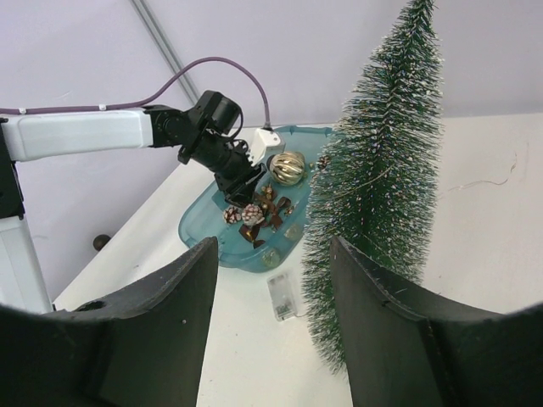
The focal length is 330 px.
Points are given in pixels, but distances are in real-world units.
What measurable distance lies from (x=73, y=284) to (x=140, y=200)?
296 millimetres

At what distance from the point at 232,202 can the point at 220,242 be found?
10.7 centimetres

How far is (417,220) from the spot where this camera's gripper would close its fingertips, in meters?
0.147

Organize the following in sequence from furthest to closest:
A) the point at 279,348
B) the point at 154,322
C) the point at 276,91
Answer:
the point at 276,91 > the point at 279,348 > the point at 154,322

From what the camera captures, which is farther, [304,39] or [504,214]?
[304,39]

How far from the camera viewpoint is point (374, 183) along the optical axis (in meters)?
0.253

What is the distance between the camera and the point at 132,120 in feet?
1.563

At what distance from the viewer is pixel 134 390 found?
0.225ft

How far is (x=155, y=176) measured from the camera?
102.9 cm

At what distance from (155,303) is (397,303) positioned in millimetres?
55

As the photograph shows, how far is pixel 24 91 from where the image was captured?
738mm

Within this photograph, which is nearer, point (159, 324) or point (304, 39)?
point (159, 324)

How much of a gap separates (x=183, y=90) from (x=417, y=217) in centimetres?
99.1

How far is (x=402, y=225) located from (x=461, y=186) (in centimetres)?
39.4

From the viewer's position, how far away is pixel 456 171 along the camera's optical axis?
601mm

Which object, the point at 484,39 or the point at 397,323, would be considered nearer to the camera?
the point at 397,323

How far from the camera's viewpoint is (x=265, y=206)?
27.12 inches

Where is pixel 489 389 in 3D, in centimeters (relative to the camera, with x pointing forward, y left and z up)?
(4.4, -2.9, -2.5)

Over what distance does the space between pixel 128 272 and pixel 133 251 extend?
0.067 metres

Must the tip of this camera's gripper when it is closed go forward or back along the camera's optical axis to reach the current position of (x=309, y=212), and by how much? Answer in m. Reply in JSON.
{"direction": "forward", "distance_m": 0.157}

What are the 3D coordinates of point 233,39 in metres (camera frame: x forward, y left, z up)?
(0.858, 0.108, 0.433)

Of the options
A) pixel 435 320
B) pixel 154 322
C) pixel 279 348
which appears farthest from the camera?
pixel 279 348

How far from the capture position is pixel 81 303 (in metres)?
0.745

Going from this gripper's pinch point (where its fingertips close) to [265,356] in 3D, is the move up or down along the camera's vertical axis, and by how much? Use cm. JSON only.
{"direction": "down", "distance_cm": 20.8}

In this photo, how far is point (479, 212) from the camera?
524 millimetres

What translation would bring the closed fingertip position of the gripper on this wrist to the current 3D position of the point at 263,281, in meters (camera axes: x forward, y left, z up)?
(0.441, 0.020, -0.119)

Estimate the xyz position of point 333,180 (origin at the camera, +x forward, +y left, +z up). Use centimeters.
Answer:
(27.1, -4.8, 2.1)
